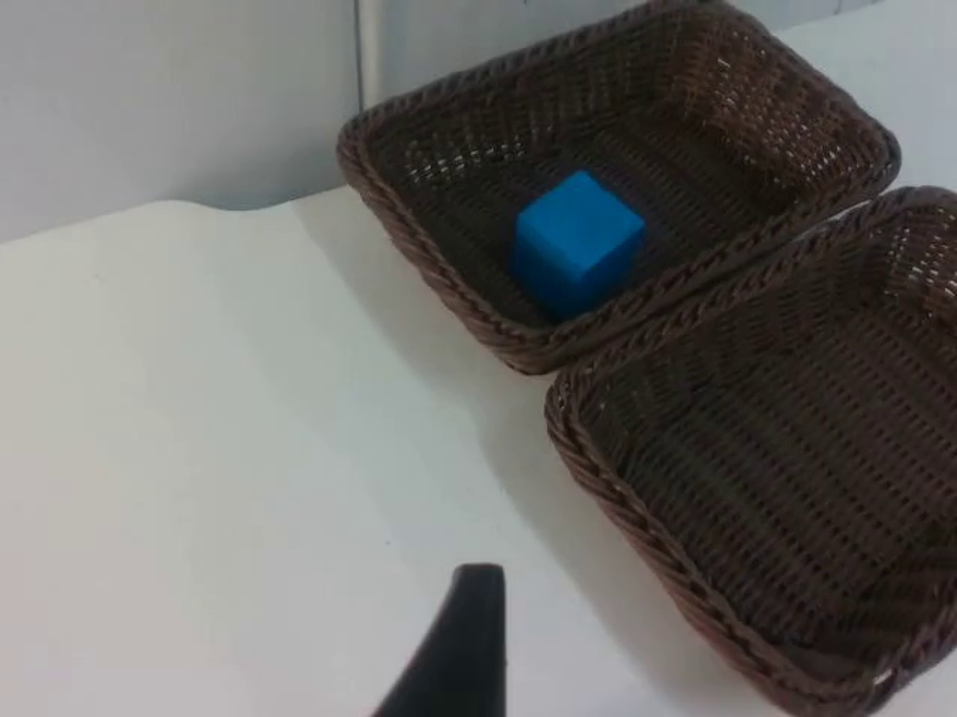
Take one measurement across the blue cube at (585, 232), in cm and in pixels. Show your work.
Real size ~ 7.0 cm
Edge pixels: (529, 293), (617, 199)
Apparent size = sqrt((617 - 529)**2 + (293 - 199)**2) = 129 px
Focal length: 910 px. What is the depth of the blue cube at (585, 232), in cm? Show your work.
Depth = focal length * real size / apparent size = 910 * 7.0 / 129 = 49.4 cm
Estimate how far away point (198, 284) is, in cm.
53.2
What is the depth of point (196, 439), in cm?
47.6
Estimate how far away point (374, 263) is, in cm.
55.1
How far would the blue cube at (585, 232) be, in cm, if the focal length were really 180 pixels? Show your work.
Depth = focal length * real size / apparent size = 180 * 7.0 / 129 = 9.8 cm
